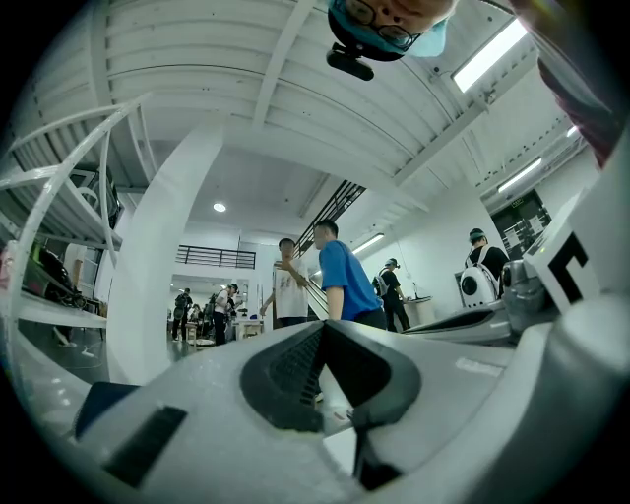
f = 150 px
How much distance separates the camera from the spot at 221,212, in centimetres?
548.2
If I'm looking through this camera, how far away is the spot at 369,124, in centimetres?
130.6
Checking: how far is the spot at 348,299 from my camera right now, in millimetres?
836
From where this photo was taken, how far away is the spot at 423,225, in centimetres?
263.4
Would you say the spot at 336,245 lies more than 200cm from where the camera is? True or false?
false
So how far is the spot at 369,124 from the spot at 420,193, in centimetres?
169.9
